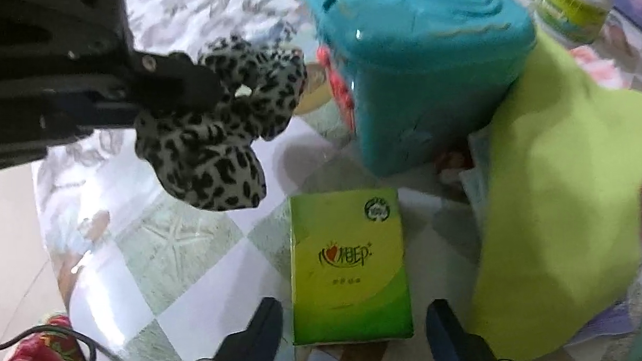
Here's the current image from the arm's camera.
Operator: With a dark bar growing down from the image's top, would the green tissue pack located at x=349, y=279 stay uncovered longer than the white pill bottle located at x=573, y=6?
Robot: yes
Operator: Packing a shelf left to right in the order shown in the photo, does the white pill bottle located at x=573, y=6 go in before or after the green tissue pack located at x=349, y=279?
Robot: after
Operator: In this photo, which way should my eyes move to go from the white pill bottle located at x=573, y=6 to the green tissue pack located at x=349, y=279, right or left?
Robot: left
